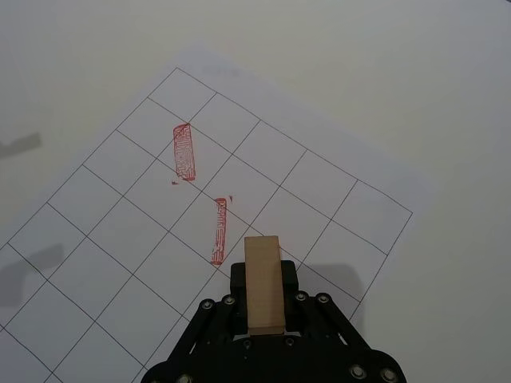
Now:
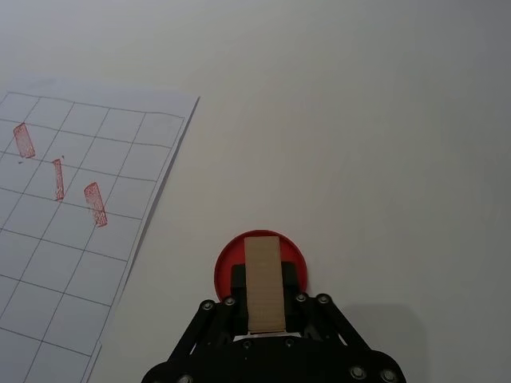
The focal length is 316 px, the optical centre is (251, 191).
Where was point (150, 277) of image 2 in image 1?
out of view
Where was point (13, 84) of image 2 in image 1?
[185, 58]
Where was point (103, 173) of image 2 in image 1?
hidden
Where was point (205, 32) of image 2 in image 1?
[473, 81]
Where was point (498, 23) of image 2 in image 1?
out of view
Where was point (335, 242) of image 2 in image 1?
out of view
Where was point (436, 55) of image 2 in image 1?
out of view
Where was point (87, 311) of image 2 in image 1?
out of view
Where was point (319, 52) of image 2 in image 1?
out of view
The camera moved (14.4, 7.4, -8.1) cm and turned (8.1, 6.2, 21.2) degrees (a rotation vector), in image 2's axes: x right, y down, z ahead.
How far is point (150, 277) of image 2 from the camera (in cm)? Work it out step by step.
Match in image 1: out of view, so can't triangulate
Depth by eye ≈ 23.4 cm
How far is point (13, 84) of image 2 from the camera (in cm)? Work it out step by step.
Match in image 1: (185, 58)
Lens distortion: small
With the camera's turn undone = (185, 58) rotated by (-8.1, -6.2, -21.2) degrees = (117, 142)
Parallax in x = 117 - 13 = 104 px
Pixels from centre = 117 - 251 = -134 px
Depth = (focal length × move right - pixels from centre × move ahead) / parallax = (316 × 14.4 - (-134) × (-8.1)) / 104 = (4550.4 - 1085.4) / 104 = 3465 / 104 = 33.3 cm
